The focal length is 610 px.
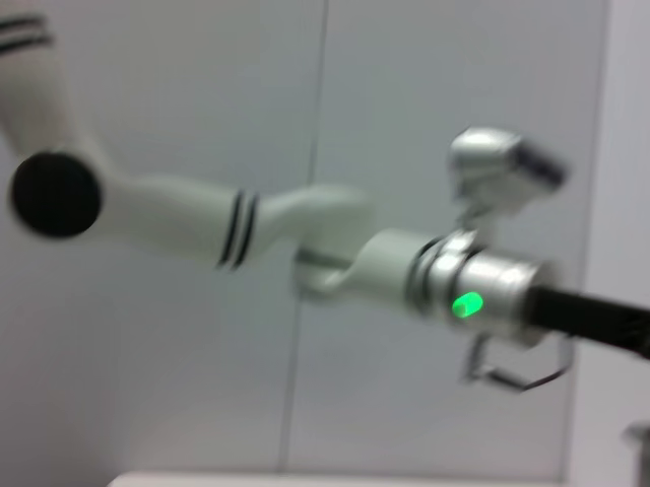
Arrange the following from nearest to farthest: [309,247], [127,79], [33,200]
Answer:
[33,200], [309,247], [127,79]

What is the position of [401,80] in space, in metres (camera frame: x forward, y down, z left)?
(0.809, -0.216, -0.091)

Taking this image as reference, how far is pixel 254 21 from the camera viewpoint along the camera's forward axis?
2.495 feet

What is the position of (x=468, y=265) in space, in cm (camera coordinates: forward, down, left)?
(45.5, 1.5, -10.1)

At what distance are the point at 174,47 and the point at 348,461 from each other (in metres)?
0.57

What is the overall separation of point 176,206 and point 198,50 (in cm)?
36.2

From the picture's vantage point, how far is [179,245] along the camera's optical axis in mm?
467

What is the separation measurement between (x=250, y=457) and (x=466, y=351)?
32.3 centimetres

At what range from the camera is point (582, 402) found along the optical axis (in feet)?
2.91

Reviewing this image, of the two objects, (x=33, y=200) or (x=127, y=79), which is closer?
(x=33, y=200)

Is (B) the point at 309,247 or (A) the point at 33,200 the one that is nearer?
(A) the point at 33,200

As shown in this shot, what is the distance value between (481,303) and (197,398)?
0.46 m

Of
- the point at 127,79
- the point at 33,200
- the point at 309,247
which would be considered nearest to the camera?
the point at 33,200

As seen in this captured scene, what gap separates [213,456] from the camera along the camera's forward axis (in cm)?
78.2

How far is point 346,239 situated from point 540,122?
18.42 inches

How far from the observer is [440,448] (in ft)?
2.79

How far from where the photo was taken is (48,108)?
419 millimetres

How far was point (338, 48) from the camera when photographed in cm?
78.7

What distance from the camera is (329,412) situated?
81.4 cm

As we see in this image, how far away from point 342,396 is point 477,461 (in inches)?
8.59

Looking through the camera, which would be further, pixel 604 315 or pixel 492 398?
pixel 492 398

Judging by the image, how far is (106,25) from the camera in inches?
28.42

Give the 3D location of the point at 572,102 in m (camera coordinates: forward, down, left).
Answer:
(0.864, -0.198, -0.335)
